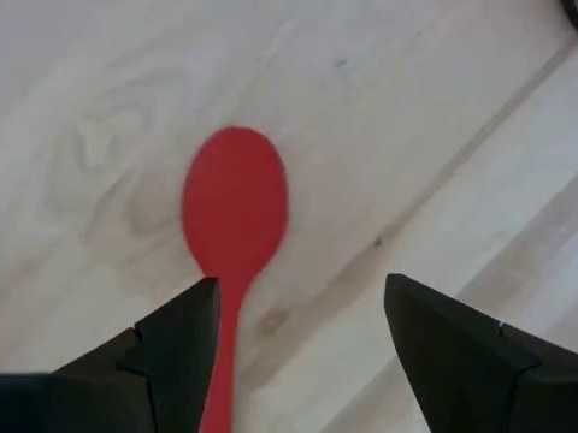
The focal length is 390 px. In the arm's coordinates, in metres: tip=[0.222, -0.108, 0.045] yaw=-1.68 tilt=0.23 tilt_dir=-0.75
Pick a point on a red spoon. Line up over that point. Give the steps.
Red spoon: at (234, 217)
Going straight down, the gripper lands at: (271, 247)
Gap right in the picture ≈ -0.015 m
Gap up in the picture ≈ 0.012 m
Picture right, in the arm's axes = (cos(yaw), sin(yaw)) = (cos(-1.68), sin(-1.68)) = (-0.109, -0.994)
Picture up, in the arm's axes = (-sin(yaw), cos(yaw)) = (0.994, -0.109)
Move = gap right * picture right + gap up * picture up = -0.015 * (-0.109, -0.994) + 0.012 * (0.994, -0.109) = (0.014, 0.014) m
Goal = tip + move = (0.222, -0.108) + (0.014, 0.014) = (0.236, -0.094) m
Length of the move = sqrt(0.014^2 + 0.014^2) = 0.01980 m
Lined up before moving (within 0.02 m)? 0.01980 < 0.02, so yes
